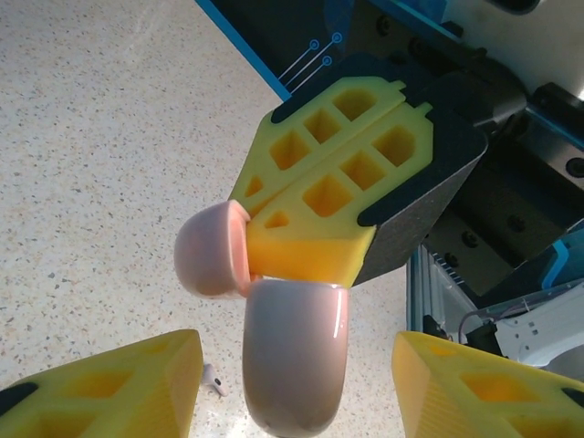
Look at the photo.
What depth does the camera see the surface at column 208, row 80 at?
(A) 85.0 centimeters
(B) 235.7 centimeters
(C) 51.1 centimeters
(D) 141.5 centimeters
C
Looking from the camera, how much further away is the surface at column 124, row 225 than the surface at column 115, row 394?
(A) 25.1 centimeters
(B) 48.6 centimeters
A
Depth reading at the surface at column 518, row 162?
(A) 19.6 centimeters
(B) 34.8 centimeters
(C) 11.1 centimeters
C
How far away from the viewer does the surface at column 408, row 370 sit?
(A) 3.7 centimeters
(B) 5.5 centimeters
(C) 12.6 centimeters
(D) 8.3 centimeters
D
The surface at column 255, row 328 — depth?
(A) 4.4 centimeters
(B) 6.2 centimeters
(C) 8.8 centimeters
B
Determine the distance from the surface at column 518, row 162 to the surface at column 255, row 328.
(A) 18.0 centimeters
(B) 9.9 centimeters
B
